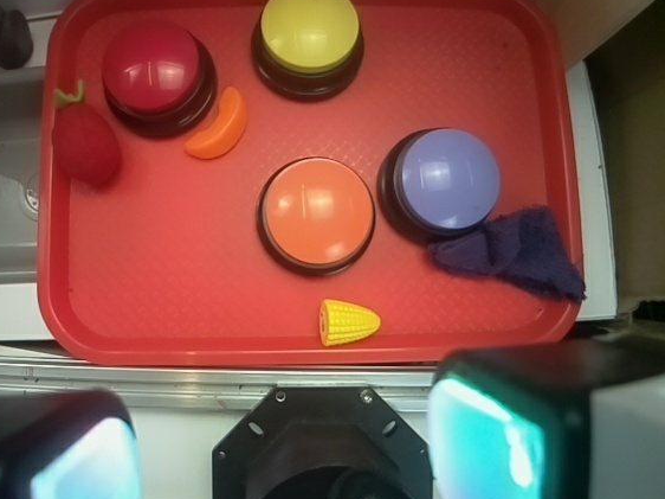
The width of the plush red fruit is 45 mm.
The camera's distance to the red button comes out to 263 mm.
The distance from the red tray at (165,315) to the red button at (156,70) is 173 mm.
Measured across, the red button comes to 73 mm.
